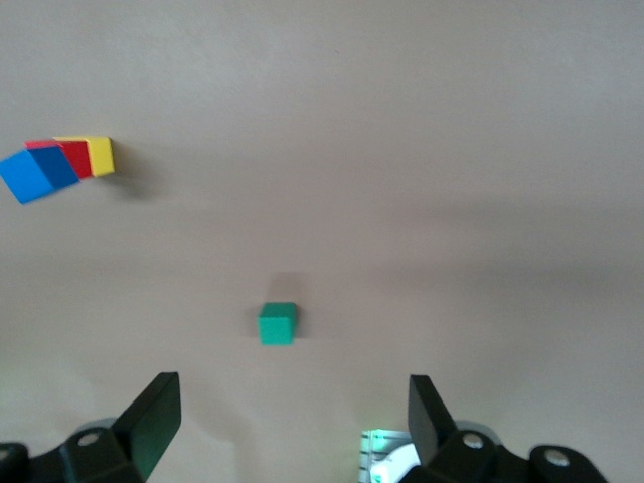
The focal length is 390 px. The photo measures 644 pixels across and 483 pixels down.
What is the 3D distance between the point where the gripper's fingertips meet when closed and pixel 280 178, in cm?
43.0

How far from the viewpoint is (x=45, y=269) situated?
63.3cm

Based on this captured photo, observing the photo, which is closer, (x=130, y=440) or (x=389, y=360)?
(x=130, y=440)

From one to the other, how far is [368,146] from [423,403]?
0.454m

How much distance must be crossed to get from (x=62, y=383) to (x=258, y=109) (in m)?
0.617

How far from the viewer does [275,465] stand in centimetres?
74.6

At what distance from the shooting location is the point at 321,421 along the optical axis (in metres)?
0.704

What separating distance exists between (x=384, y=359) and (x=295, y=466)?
0.297 metres

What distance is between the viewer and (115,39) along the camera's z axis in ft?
1.688

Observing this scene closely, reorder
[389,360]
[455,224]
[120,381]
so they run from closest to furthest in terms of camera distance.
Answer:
[455,224] → [389,360] → [120,381]

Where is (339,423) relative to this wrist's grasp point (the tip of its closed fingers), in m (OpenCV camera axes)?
(0.038, 0.267, 0.539)

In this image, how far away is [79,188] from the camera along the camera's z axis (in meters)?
0.585

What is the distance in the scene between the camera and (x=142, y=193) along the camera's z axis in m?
0.582

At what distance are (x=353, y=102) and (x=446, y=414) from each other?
1.544 feet

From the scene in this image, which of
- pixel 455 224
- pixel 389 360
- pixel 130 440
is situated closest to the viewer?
pixel 130 440

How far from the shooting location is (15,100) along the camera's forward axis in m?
0.547

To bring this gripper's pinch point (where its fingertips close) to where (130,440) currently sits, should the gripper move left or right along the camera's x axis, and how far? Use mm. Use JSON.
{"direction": "left", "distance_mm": 46}

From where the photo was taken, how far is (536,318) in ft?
2.000

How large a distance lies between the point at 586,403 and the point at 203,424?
67.7cm

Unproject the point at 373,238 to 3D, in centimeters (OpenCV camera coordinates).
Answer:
(7.4, -0.6, 58.4)

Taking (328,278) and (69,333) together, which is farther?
(69,333)

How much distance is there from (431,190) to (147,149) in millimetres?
412

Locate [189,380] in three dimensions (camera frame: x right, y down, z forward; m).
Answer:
(-0.240, 0.245, 0.690)

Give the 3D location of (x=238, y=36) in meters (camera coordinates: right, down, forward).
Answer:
(-0.112, -0.269, 0.504)

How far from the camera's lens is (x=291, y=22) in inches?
19.48

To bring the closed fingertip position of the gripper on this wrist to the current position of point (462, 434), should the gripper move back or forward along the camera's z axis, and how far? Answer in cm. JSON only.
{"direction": "back", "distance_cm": 5.5}
